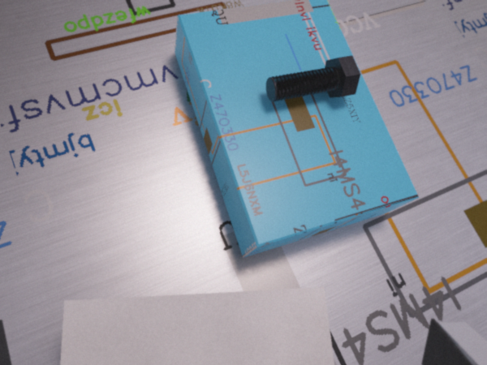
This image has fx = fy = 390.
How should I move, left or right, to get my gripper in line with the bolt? right
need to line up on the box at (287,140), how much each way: right by 28 mm / up by 33 mm
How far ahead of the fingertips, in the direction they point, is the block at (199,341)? 19 mm
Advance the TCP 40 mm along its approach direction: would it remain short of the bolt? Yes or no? yes
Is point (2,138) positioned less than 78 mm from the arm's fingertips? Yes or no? no
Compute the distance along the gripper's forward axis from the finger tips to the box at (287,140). 80 mm
